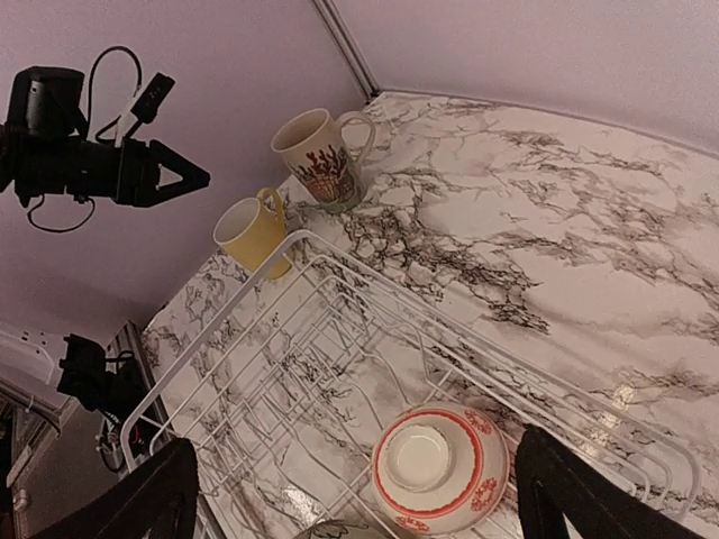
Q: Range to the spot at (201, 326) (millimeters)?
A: Approx. 571 mm
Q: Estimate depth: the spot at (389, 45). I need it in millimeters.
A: Approx. 674 mm
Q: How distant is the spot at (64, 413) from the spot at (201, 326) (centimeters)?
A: Approx. 43.3 cm
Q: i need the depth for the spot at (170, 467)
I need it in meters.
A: Approx. 0.080 m
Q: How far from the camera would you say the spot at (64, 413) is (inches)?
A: Approx. 24.5 in
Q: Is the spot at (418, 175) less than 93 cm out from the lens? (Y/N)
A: Y
